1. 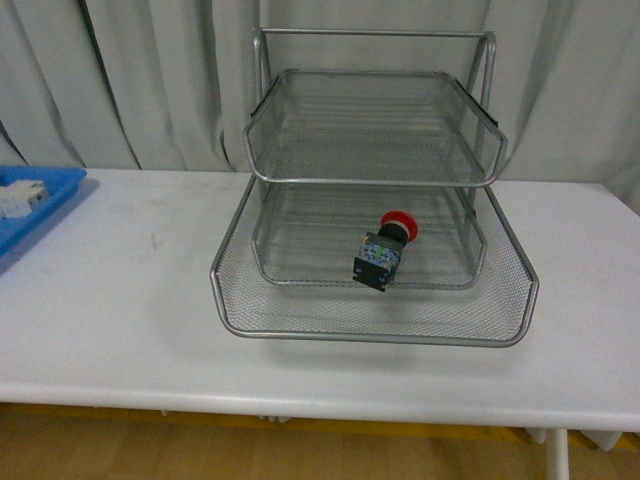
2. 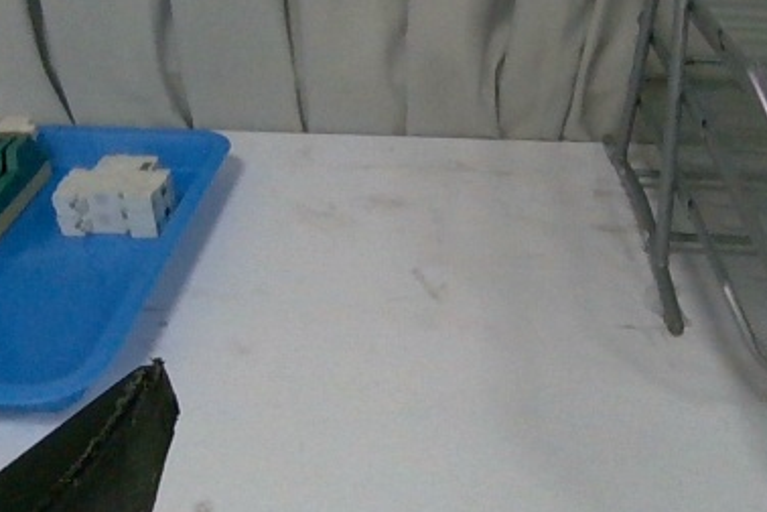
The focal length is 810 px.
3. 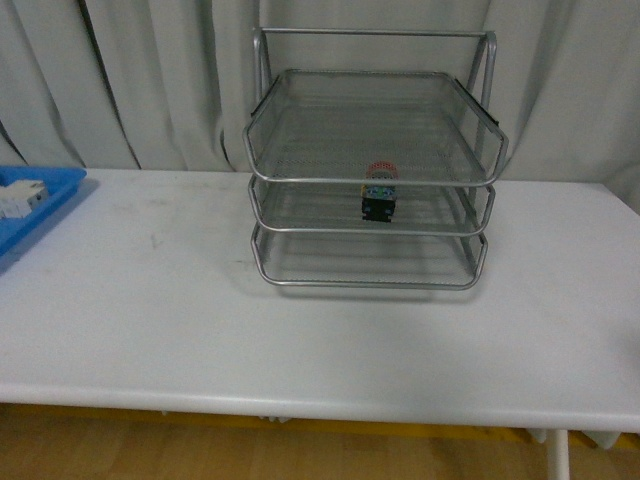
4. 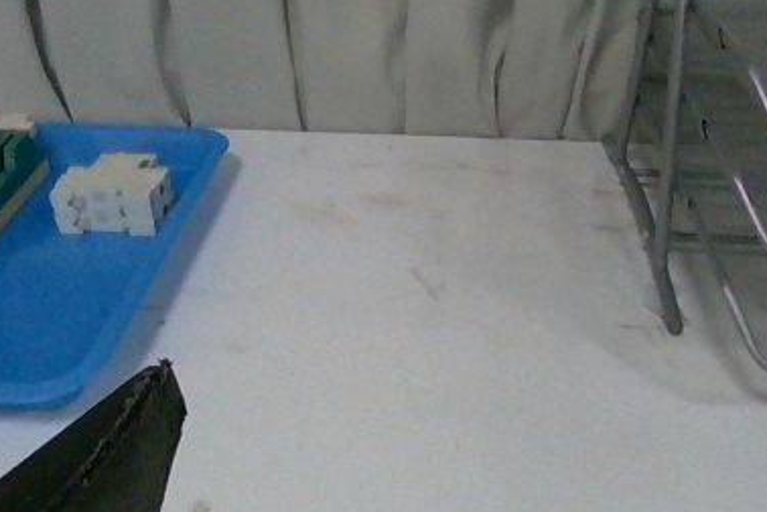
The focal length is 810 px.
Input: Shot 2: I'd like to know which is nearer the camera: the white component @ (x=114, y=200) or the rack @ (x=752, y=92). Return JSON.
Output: {"result": "rack"}
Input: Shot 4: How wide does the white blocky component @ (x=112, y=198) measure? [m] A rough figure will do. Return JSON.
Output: {"result_m": 0.09}
